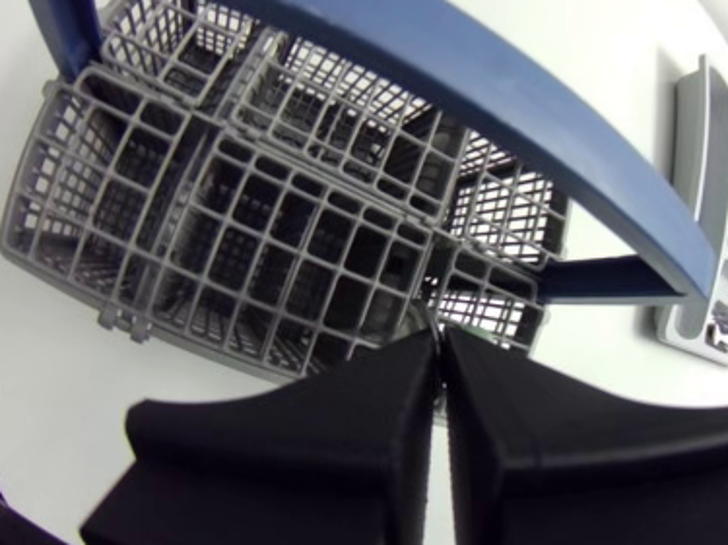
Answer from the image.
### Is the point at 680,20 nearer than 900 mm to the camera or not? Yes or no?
yes

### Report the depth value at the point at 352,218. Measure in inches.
6.2 in

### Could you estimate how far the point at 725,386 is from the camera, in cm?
47.0 cm

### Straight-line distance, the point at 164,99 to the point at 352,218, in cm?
8.0 cm

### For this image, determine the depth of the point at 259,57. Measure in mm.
150 mm

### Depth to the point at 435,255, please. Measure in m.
0.174 m

